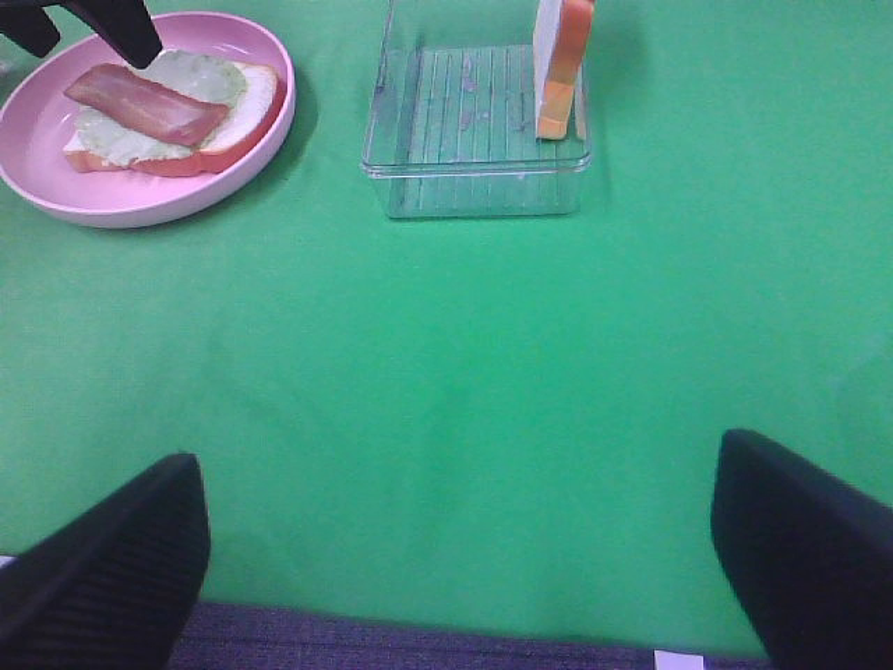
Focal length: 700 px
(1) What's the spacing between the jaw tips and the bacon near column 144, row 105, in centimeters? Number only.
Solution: 42.8
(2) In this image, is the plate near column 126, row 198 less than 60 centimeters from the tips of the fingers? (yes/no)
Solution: Yes
